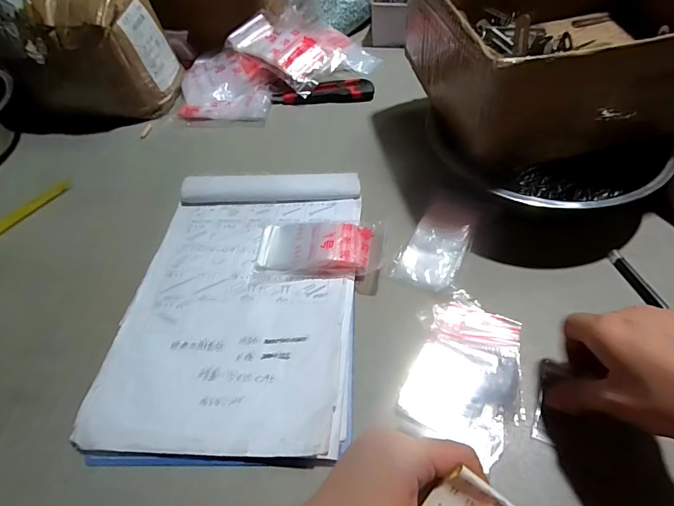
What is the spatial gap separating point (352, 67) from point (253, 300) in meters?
0.442

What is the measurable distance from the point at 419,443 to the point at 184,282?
0.286 metres

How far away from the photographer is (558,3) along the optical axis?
0.507 metres

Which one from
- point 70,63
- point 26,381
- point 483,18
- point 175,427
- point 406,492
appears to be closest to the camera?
point 406,492

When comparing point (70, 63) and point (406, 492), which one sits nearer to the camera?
point (406, 492)

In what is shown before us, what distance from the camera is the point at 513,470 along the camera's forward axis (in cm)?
29.3

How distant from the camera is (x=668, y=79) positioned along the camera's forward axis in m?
0.334

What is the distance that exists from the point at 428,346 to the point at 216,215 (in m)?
0.281

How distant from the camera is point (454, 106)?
404 millimetres

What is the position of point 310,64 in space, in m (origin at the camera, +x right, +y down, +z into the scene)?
(-0.039, -0.283, 0.608)

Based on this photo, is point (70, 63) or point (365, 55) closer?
point (70, 63)

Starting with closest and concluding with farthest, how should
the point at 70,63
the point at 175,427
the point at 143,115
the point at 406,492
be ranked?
the point at 406,492 < the point at 175,427 < the point at 70,63 < the point at 143,115

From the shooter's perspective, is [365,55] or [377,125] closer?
[377,125]

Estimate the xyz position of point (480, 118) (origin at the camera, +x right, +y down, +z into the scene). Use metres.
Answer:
(0.126, -0.117, 0.347)

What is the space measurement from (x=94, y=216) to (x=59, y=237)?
0.045 metres

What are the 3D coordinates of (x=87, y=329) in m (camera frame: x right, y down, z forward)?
(-0.245, 0.075, 0.411)

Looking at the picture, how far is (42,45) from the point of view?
534mm

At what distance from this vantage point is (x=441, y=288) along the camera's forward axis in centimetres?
38.7

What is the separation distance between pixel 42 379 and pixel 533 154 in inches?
19.67

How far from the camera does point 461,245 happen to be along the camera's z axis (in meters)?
0.405

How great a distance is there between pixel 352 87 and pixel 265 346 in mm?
417

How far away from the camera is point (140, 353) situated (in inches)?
14.66

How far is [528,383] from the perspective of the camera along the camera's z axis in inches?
12.83
